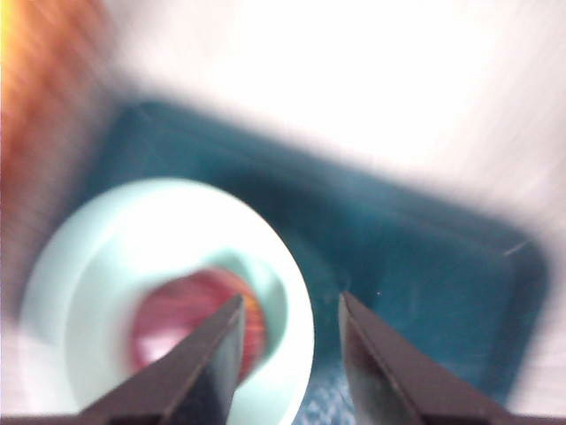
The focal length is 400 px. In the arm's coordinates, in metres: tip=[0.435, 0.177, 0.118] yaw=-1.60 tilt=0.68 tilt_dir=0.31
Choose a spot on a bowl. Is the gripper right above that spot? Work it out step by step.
Bowl: pixel (97, 266)
Going straight down, the gripper lands at: (313, 309)
Error right in the picture ≈ -0.110 m
Error up in the picture ≈ 0.020 m
Picture right, in the arm's axes = (cos(yaw), sin(yaw)) = (cos(-1.60), sin(-1.60)) = (-0.029, -1.000)
Picture up, in the arm's axes = (-sin(yaw), cos(yaw)) = (1.000, -0.029)
Move = error right × picture right + error up × picture up = -0.110 × (-0.029, -1.000) + 0.020 × (1.000, -0.029) = (0.023, 0.109) m
New position = tip + move = (0.435, 0.177) + (0.023, 0.109) = (0.458, 0.286) m
Distance to move = √(0.023² + 0.109²) = 0.111 m
Lined up (within 0.02 m)? 0.111 ≥ 0.02, so no
